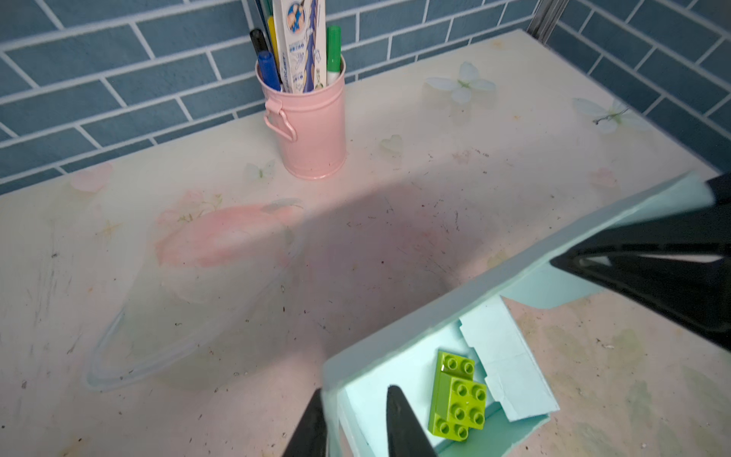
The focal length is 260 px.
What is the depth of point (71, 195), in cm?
35.4
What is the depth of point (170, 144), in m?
0.39
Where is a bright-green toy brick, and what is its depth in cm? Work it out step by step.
Pixel: (458, 395)
Edge pixels: (432, 394), (486, 400)
Size in pixels = √((486 - 432)² + (400 - 394)²) = 54 px
Actual size ≈ 4.1 cm
Distance = focal length · actual size / size in pixels = 260 · 4.1 / 54 = 19.7 cm
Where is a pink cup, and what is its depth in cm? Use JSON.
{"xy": [305, 118], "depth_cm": 28.1}
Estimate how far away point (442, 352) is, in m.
0.21
